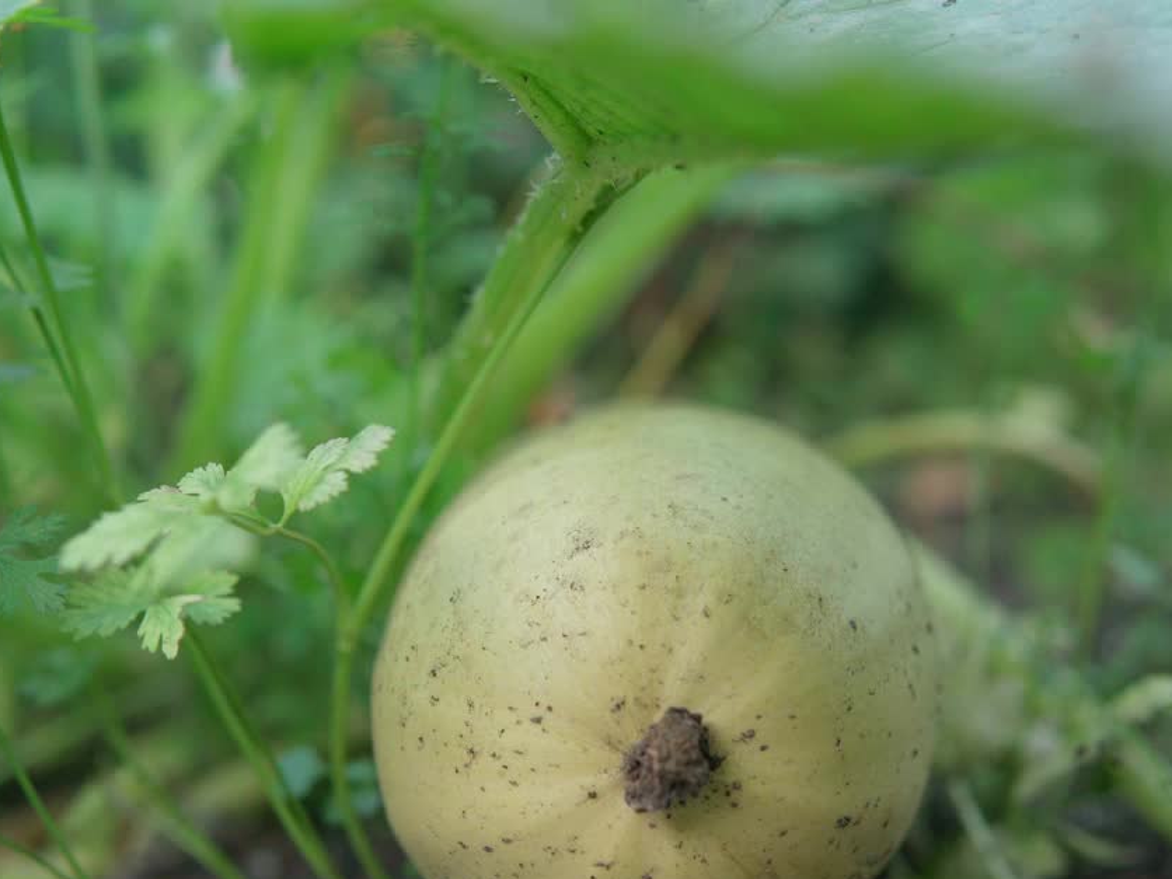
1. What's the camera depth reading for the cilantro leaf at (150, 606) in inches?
13.8
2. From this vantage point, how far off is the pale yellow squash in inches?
14.7
